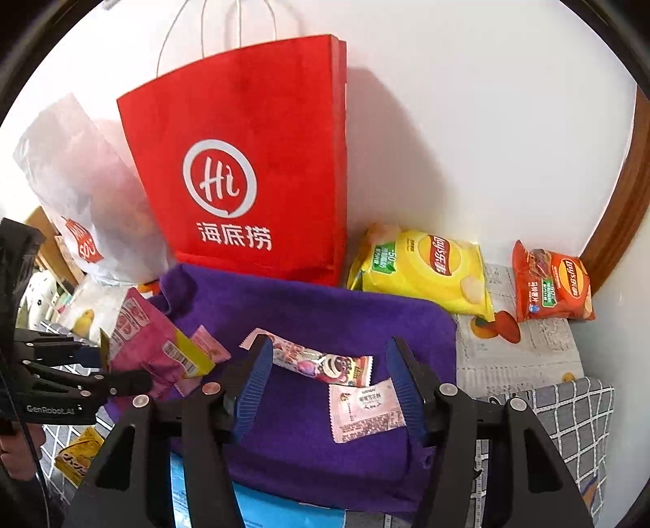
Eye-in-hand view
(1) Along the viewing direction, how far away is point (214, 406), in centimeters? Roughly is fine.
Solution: 7
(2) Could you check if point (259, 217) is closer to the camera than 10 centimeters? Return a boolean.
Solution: false
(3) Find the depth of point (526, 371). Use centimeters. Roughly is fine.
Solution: 22
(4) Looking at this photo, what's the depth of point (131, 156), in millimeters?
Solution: 241
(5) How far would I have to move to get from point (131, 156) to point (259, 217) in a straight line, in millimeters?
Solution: 247
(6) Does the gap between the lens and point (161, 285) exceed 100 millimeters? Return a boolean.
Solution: true
